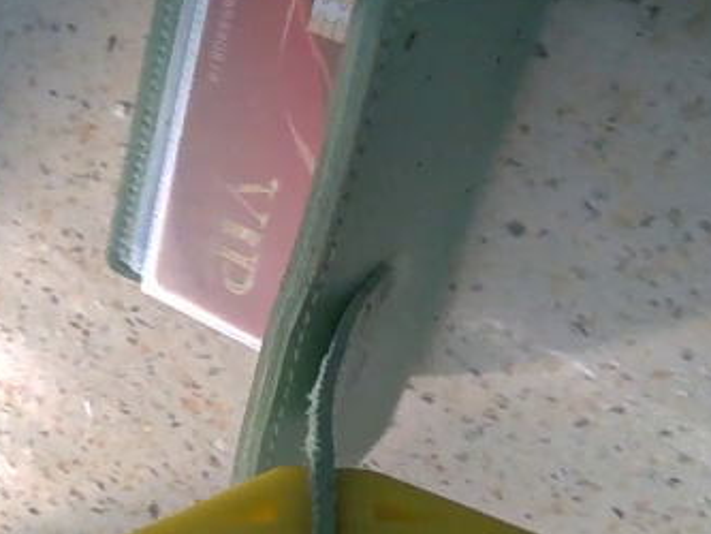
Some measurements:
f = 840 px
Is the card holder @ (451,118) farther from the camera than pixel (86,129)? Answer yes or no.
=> no
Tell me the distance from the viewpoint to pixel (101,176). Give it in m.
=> roughly 0.210 m
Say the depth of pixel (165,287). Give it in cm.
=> roughly 19.9 cm
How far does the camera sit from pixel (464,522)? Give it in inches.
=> roughly 3.1 in
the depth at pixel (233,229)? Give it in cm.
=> roughly 18.4 cm
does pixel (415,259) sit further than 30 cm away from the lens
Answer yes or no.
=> no
